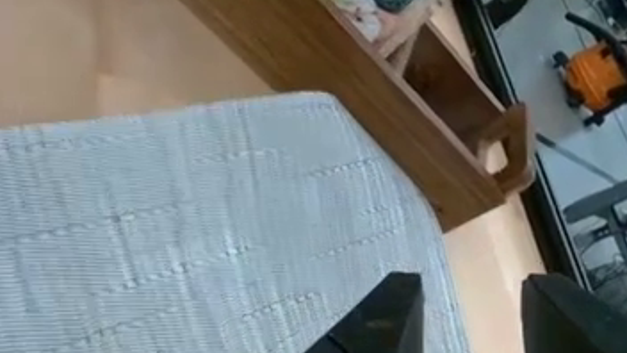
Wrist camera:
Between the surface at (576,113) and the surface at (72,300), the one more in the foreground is the surface at (72,300).
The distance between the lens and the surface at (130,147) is 19.9 cm.
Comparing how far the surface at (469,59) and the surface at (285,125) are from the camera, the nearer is the surface at (285,125).
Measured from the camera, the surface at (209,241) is 20.3 cm away.
